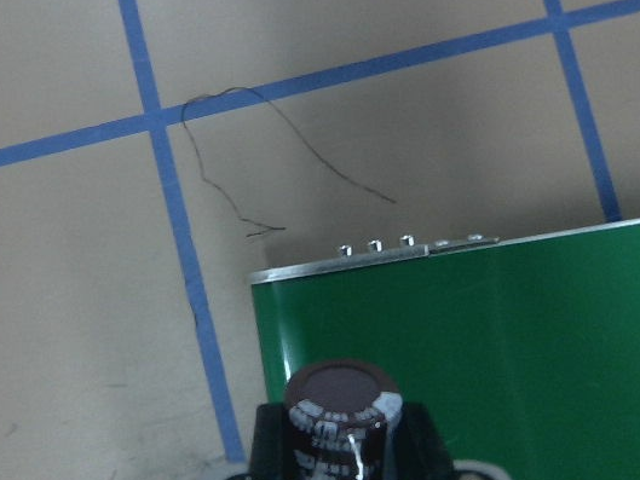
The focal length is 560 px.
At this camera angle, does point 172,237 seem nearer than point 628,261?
No

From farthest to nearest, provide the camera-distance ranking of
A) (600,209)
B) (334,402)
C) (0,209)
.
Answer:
1. (600,209)
2. (0,209)
3. (334,402)

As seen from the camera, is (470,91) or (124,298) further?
(470,91)

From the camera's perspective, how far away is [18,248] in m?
0.307

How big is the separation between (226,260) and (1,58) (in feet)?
0.568

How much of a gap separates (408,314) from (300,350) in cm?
5.1

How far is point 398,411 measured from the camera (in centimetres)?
14.5

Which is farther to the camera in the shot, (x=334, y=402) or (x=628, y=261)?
(x=628, y=261)

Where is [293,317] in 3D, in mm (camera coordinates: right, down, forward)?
(-12, 34, 248)

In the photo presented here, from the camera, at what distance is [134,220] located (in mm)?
313

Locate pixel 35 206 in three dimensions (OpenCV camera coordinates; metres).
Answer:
(-0.160, -0.019, 0.309)

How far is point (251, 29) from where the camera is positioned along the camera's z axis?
32.4 cm

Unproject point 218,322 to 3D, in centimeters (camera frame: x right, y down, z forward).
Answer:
(-5.7, 4.6, 31.3)

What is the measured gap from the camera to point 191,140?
0.317m

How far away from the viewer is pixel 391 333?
0.832ft

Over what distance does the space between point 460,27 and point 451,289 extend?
0.553ft

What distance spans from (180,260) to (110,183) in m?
0.059

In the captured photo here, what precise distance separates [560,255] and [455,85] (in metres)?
0.123

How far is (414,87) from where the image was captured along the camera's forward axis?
0.329 metres

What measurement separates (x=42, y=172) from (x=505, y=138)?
10.49 inches

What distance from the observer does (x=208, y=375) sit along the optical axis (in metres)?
0.311

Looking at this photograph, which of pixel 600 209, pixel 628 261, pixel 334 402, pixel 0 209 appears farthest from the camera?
pixel 600 209

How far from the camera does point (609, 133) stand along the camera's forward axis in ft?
1.106
